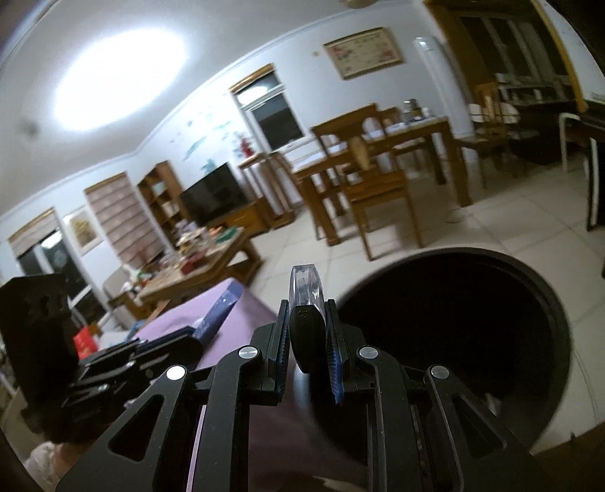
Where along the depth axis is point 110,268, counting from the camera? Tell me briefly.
Somewhere near 2.86 m.
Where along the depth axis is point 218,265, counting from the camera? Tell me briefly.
Somewhere near 1.92 m.
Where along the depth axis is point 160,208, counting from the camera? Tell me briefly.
Somewhere near 3.91 m.
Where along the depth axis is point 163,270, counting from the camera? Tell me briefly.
Somewhere near 2.57 m.
